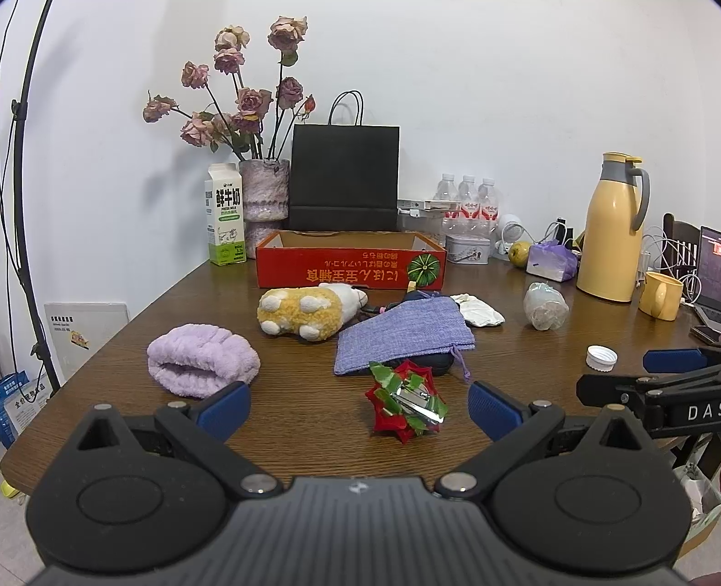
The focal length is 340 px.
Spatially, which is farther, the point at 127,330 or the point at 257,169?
the point at 257,169

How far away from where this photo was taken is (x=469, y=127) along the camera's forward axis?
2.796 feet

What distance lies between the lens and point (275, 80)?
2.515ft

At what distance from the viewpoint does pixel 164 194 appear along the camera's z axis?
32.38 inches

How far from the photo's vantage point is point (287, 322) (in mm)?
378

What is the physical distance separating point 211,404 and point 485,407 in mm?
102

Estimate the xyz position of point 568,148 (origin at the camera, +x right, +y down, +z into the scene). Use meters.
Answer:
(0.672, -0.472, 0.886)

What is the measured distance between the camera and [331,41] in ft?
2.44

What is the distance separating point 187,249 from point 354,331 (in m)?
0.72

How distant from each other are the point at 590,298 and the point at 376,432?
1.897 ft

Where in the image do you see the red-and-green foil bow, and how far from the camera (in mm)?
(405, 402), 233 mm

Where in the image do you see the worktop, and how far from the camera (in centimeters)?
(293, 406), 27.0 centimeters

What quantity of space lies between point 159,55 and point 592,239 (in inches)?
48.34

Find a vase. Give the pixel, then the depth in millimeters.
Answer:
(263,196), 741 millimeters

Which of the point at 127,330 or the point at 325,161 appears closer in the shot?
the point at 127,330

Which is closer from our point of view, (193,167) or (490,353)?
(490,353)

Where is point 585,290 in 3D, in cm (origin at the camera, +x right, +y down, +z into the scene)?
(48.4, -0.8, 61.8)

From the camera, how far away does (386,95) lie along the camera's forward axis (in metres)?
0.81

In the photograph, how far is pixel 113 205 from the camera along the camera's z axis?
31.75 inches

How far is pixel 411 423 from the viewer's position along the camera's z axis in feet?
0.75
